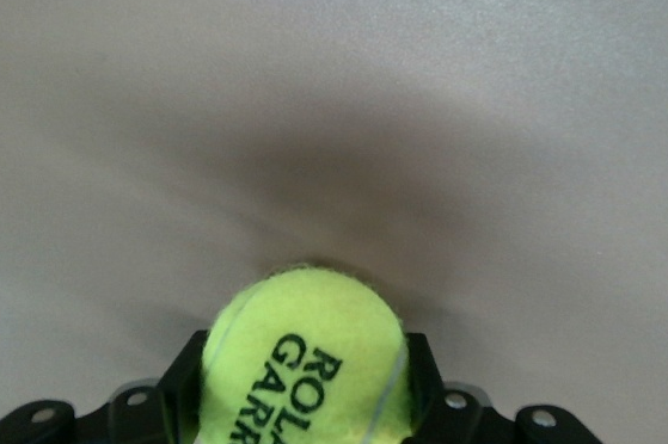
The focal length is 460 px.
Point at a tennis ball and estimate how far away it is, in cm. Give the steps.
Location: (307, 393)
Endpoints: (202, 369), (406, 369)
Span in the image = 406 - 202 = 204 px
Physical span ≈ 5.9 cm
Depth = focal length * physical span / span in the image = 460 * 5.9 / 204 = 13.3 cm
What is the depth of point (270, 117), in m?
0.15
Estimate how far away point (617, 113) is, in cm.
14.0
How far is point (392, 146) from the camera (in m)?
0.15
